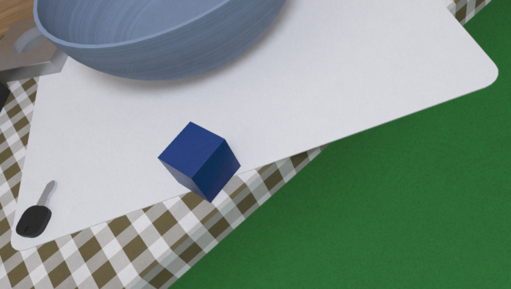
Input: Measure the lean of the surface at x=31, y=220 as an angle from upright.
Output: 90°
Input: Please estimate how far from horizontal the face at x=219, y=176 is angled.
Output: 90°
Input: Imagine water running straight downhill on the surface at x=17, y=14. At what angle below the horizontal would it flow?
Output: 90°
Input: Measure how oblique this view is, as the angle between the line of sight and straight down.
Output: 40°
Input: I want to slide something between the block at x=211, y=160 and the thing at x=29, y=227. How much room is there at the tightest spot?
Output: 3.5in
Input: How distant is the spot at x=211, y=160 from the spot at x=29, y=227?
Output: 5.4in
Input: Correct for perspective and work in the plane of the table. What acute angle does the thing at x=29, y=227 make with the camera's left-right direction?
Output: 78°
